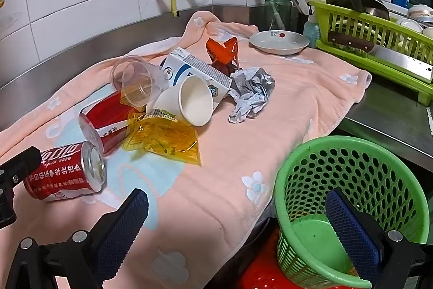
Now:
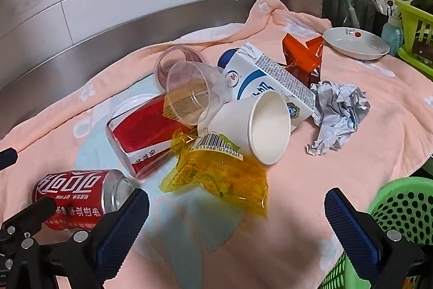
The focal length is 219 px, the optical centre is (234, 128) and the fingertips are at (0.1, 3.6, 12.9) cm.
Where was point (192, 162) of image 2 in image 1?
[143, 129]
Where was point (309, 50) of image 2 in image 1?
[226, 48]
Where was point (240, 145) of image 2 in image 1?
[175, 113]
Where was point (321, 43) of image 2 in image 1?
[236, 42]
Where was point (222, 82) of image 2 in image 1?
[161, 75]
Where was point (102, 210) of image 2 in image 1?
[82, 168]
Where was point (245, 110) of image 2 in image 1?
[177, 90]
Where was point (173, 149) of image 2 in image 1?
[128, 127]
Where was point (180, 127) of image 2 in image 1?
[133, 110]
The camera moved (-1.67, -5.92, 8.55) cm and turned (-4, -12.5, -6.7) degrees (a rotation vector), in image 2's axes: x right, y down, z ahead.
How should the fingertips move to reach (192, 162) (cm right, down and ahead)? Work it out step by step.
In image 1: (143, 129)
Lens distortion: small
Without the rotation = (143, 129) rotated by (4, 12.5, 6.7) degrees = (196, 107)
Parallax in y = 107 − 162 = -55 px
Pixels from centre = 107 − 128 = -21 px
Depth = (focal length × move down − pixels from centre × move ahead) / parallax = (219 × (-5.92) − (-21) × 8.55) / (-55) = (-1296.48 − (-179.55)) / (-55) = -1116.93 / (-55) = 20.3 cm
Right of the camera = (x − centre x) × depth / focal length = (192 − 234) × 20.3 / 219 = -3.9 cm
Down from the camera = (y − centre y) × depth / focal length = (162 − 128) × 20.3 / 219 = 3.2 cm
Offset = (right, down, depth) − fingertips = (-3.9, 3.2, 20.3) − (0.1, 3.6, 12.9) = (-4.0, -0.4, 7.4) cm
Between the fingers? no
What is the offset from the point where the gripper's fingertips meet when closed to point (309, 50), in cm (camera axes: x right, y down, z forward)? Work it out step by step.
In image 1: (226, 48)
Lens distortion: too large to triangulate
Depth by eye ≈ 26.6 cm
Right of the camera ≈ 10.0 cm
Down from the camera ≈ -10.4 cm
Offset = (right, down, depth) − fingertips = (10.0, -10.4, 26.6) − (0.1, 3.6, 12.9) = (9.9, -14.0, 13.7) cm
Between the fingers? no
